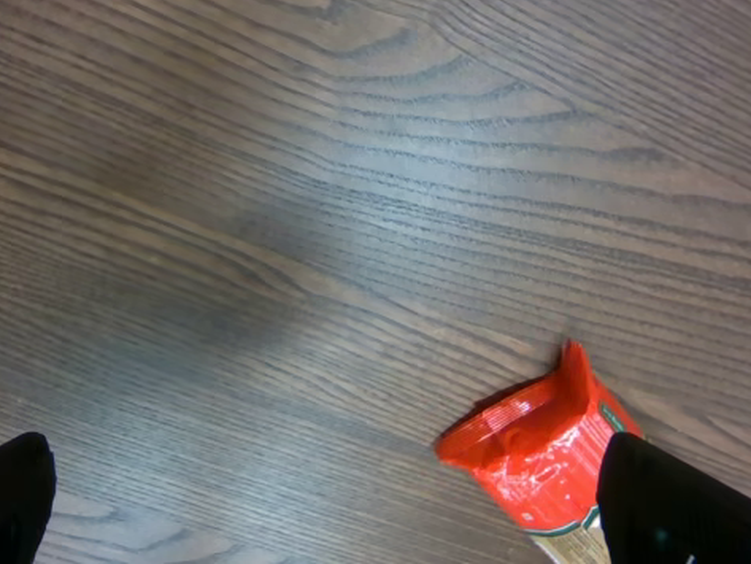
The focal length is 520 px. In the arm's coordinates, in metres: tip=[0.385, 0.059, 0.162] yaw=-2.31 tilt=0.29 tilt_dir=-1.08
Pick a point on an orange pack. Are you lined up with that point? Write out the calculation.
Orange pack: at (529, 444)
Spot straight below the gripper: (283, 284)
Error right in the picture: about 0.127 m
Error up in the picture: about -0.080 m
Picture right, in the arm's axes = (cos(yaw), sin(yaw)) = (cos(-2.31), sin(-2.31)) = (-0.674, -0.739)
Picture up, in the arm's axes = (-sin(yaw), cos(yaw)) = (0.739, -0.674)
Move = error right * picture right + error up * picture up = 0.127 * (-0.674, -0.739) + (-0.080) * (0.739, -0.674) = (-0.145, -0.040) m
Goal = tip + move = (0.385, 0.059) + (-0.145, -0.040) = (0.240, 0.019) m
Distance to move = sqrt((-0.145)^2 + (-0.040)^2) = 0.150 m
Lined up (within 0.02 m)? 0.150 >= 0.02, so no
